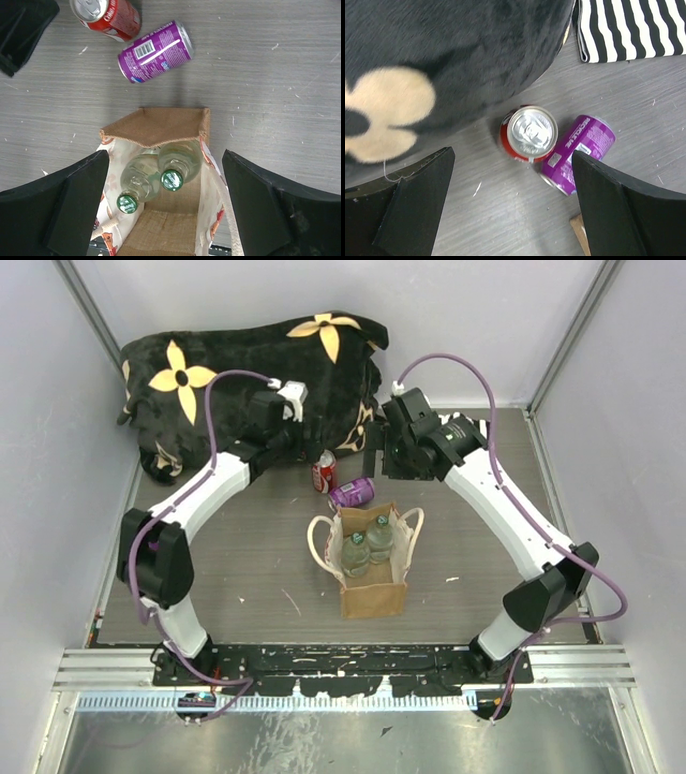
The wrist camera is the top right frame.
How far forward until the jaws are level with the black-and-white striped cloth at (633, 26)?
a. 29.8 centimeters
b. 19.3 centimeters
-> a
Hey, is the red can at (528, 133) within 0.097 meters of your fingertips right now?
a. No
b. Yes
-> b
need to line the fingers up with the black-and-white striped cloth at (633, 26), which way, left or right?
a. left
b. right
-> b
